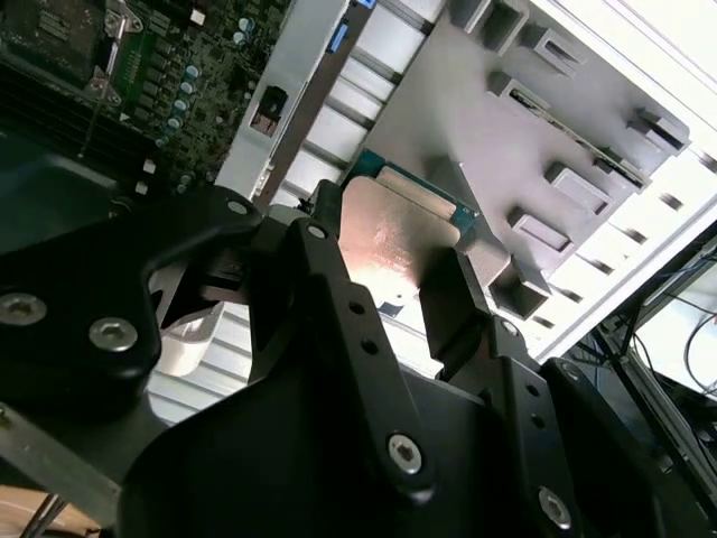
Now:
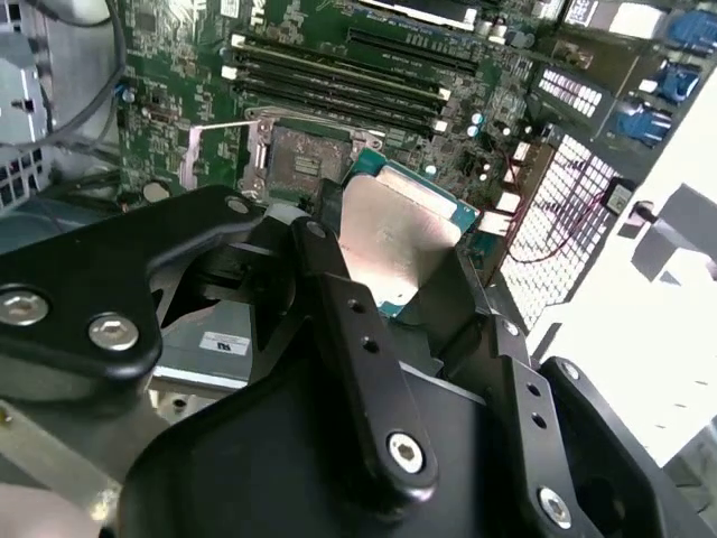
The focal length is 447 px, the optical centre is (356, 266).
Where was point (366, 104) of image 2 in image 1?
out of view
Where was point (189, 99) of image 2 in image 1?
out of view
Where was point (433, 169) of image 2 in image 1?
[194, 71]
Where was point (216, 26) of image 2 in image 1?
out of view
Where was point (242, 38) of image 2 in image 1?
out of view
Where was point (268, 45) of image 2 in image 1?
out of view
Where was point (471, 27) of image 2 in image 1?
out of view
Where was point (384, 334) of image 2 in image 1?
on the gripper
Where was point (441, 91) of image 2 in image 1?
out of view
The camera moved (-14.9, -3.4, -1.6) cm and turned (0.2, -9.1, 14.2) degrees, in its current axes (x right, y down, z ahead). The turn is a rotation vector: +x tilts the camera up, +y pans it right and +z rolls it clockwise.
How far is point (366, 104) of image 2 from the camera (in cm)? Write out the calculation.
Same point in image 1: out of view, so can't triangulate
Depth by eye ≈ 31.7 cm
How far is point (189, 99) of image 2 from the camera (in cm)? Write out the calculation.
Same point in image 1: out of view, so can't triangulate
Depth by eye ≈ 31.8 cm
